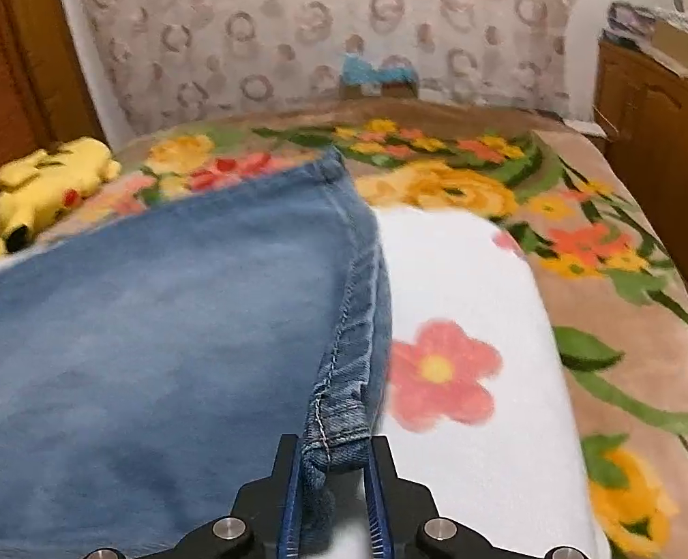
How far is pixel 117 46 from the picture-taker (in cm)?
162.3

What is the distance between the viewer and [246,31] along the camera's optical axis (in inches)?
63.29

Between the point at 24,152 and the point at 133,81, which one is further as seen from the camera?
the point at 133,81

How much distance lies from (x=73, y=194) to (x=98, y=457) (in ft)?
3.09

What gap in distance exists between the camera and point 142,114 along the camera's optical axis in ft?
6.04

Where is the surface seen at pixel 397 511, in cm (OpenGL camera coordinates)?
(1.1, -4.8, -8.2)

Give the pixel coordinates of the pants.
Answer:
[146, 354]

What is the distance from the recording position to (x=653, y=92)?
119.1cm

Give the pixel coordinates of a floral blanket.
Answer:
(644, 313)

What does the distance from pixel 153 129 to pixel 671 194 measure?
2.20 m

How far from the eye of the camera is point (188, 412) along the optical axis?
178 mm

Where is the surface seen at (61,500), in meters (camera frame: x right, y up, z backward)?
(-0.128, -0.095, -0.147)

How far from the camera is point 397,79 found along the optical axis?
5.609ft

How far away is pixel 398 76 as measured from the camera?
5.586 feet

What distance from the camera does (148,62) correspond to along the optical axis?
5.518 feet

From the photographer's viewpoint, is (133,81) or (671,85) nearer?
(671,85)

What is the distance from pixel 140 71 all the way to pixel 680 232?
227.8 cm

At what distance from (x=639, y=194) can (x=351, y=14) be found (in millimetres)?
1336

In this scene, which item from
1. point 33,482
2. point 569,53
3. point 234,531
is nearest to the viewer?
point 234,531

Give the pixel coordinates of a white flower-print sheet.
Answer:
(473, 300)
